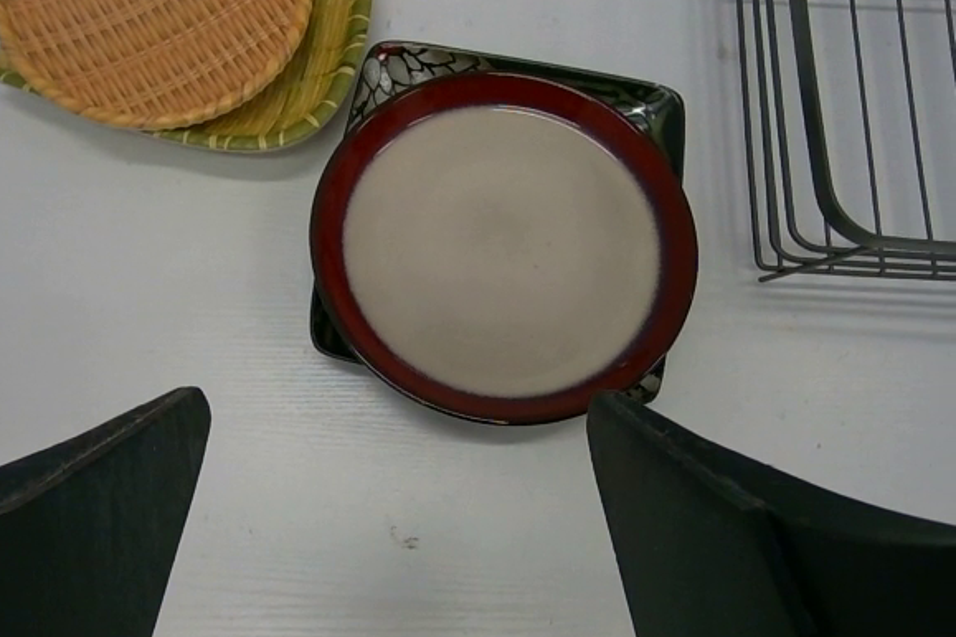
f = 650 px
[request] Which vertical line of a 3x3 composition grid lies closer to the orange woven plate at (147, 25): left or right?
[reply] left
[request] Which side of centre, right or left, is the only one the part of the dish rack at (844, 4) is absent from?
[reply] left
